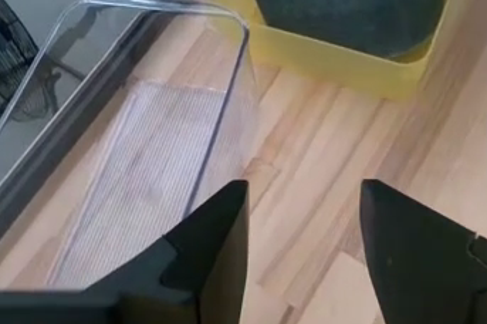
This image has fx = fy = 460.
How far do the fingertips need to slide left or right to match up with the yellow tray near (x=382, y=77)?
right by 0.078 m

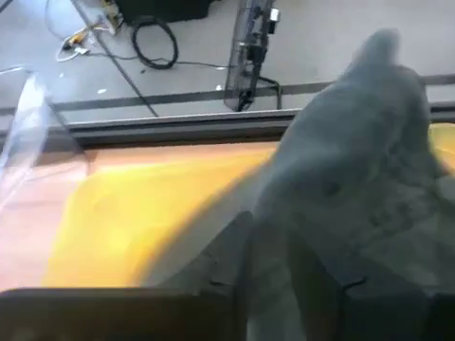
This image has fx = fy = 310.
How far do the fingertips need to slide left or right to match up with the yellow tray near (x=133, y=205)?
left by 0.097 m

